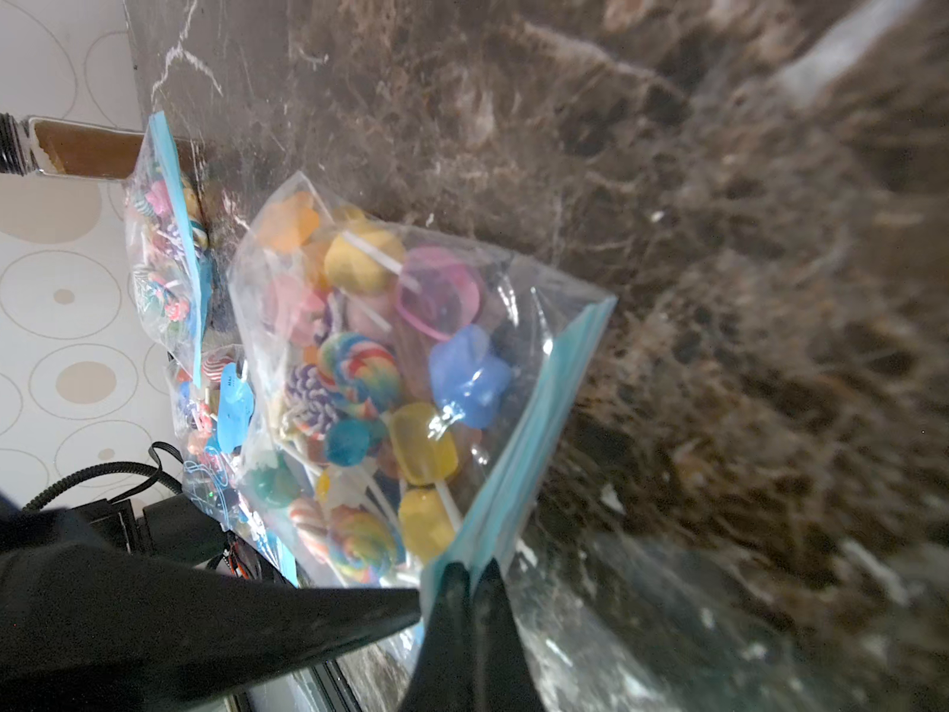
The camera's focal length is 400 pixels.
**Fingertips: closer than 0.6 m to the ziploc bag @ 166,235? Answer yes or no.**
Yes.

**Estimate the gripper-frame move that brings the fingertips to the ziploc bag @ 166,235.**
0.214 m to the left, 0.032 m up, 0.218 m forward.

